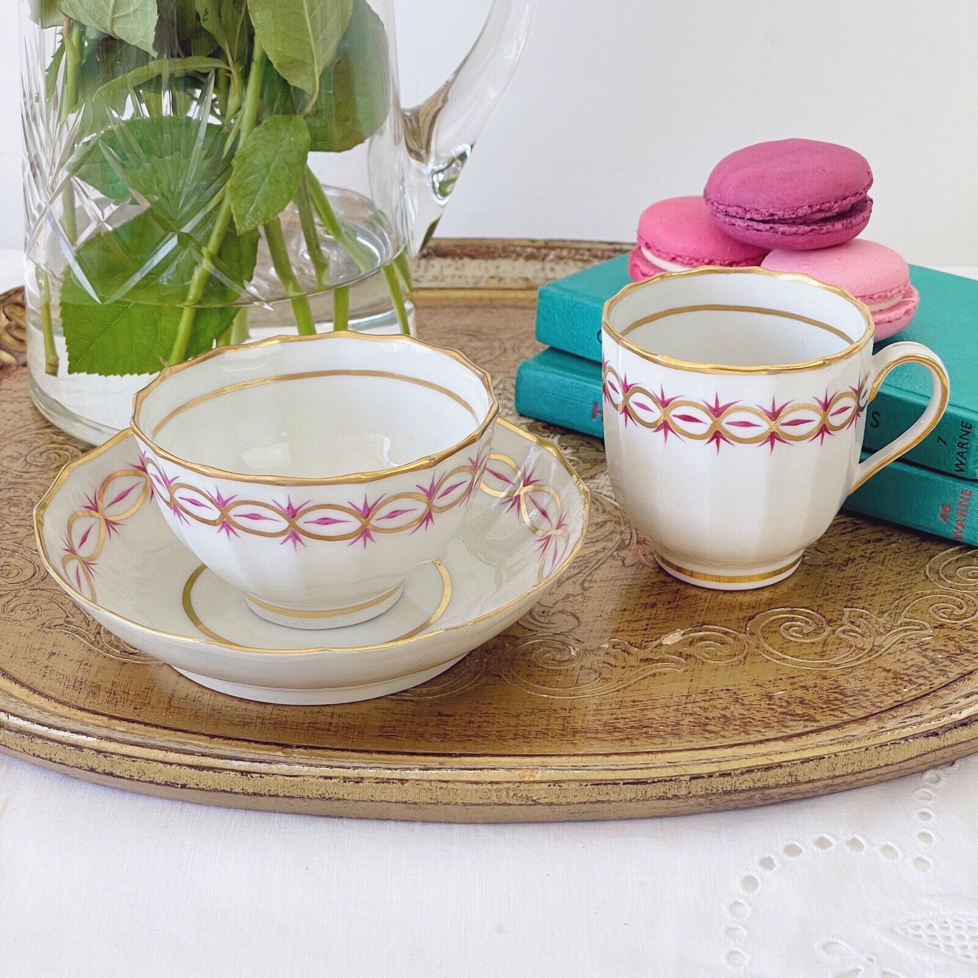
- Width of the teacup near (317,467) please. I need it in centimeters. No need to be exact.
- I'd say 8 centimeters.
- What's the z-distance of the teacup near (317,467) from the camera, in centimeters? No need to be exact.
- Approximately 50 centimeters.
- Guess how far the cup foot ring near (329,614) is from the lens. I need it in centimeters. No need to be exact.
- I'd say 47 centimeters.
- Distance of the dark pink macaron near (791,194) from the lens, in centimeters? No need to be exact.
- About 53 centimeters.
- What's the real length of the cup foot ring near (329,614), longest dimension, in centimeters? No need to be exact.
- Approximately 4 centimeters.
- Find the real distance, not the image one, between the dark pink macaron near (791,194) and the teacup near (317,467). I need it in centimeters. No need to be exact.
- The distance is about 15 centimeters.
